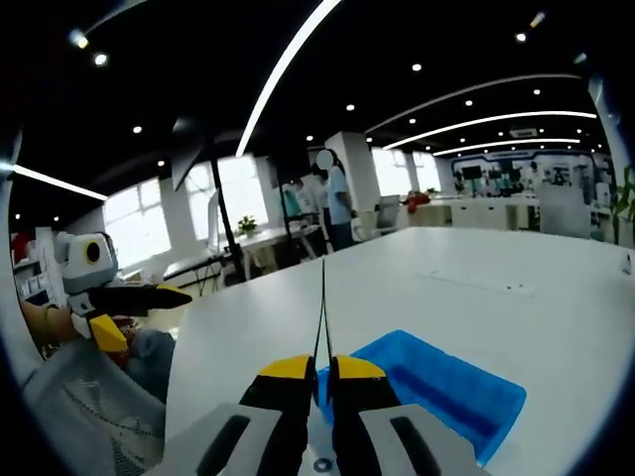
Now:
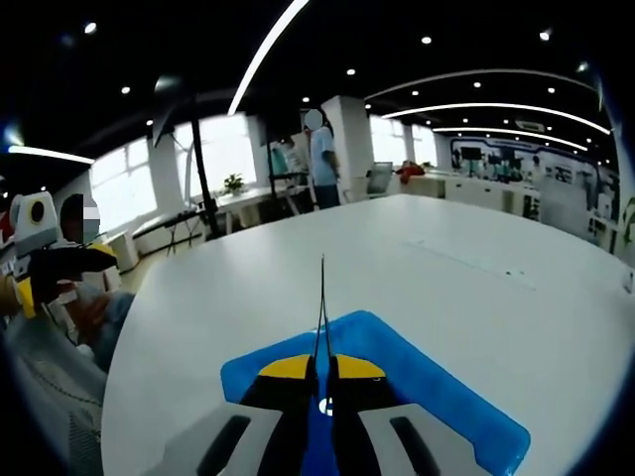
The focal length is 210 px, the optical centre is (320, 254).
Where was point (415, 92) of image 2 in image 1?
[412, 120]
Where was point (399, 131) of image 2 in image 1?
[401, 160]
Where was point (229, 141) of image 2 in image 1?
[241, 183]
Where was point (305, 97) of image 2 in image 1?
[309, 136]
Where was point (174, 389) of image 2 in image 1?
hidden
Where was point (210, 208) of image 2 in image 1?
[236, 253]
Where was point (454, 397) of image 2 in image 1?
[465, 377]
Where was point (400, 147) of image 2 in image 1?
[404, 176]
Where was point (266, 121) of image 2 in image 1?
[277, 163]
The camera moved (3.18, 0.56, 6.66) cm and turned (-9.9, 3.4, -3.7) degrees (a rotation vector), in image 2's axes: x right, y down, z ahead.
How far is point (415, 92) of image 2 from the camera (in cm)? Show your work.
Same point in image 1: (412, 120)
Lens distortion: too large to triangulate
Estimated depth: about 305.0 cm
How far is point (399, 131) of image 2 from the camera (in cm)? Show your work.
Same point in image 1: (401, 160)
Lens distortion: too large to triangulate
Estimated depth: about 486.4 cm
